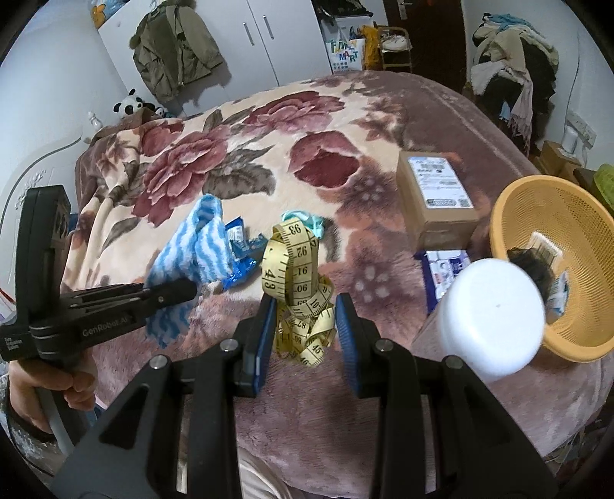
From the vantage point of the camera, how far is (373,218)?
0.380 meters

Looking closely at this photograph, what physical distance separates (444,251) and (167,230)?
0.633 metres

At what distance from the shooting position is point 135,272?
47.5 cm

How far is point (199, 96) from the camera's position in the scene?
140.8 centimetres

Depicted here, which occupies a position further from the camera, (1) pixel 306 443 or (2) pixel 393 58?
(2) pixel 393 58

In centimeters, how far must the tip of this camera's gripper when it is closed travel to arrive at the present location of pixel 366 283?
20.2

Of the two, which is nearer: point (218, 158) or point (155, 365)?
point (155, 365)

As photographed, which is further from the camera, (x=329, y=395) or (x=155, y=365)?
(x=329, y=395)

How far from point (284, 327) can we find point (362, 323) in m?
0.050

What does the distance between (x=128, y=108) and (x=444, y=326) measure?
1986 millimetres

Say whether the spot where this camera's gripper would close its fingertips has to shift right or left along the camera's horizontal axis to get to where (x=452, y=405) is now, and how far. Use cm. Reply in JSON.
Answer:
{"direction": "right", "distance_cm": 4.1}

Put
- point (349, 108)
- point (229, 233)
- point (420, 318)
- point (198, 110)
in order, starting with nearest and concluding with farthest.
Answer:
point (420, 318) < point (229, 233) < point (349, 108) < point (198, 110)

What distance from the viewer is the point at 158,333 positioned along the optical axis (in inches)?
6.16

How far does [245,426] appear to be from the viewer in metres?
0.235

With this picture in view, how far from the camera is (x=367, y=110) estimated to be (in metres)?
0.595

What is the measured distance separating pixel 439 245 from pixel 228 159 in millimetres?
615

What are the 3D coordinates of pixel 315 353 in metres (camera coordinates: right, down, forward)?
(0.007, 0.060, 0.120)

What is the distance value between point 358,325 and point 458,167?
1.539 ft

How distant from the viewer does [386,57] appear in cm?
119.8

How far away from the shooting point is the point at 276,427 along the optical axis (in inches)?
8.96

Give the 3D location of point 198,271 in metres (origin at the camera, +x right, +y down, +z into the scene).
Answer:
(-0.084, 0.022, 0.176)

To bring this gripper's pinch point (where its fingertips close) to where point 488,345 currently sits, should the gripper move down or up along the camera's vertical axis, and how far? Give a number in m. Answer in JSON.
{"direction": "down", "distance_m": 0.031}

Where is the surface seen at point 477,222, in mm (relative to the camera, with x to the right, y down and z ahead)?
(235, -30, 254)

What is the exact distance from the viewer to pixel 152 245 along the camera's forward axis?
53.7cm

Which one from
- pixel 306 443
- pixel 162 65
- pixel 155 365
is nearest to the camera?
pixel 155 365

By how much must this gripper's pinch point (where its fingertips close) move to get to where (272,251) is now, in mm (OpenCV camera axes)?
(-15, -33, -19)

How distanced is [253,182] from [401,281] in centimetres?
39.7
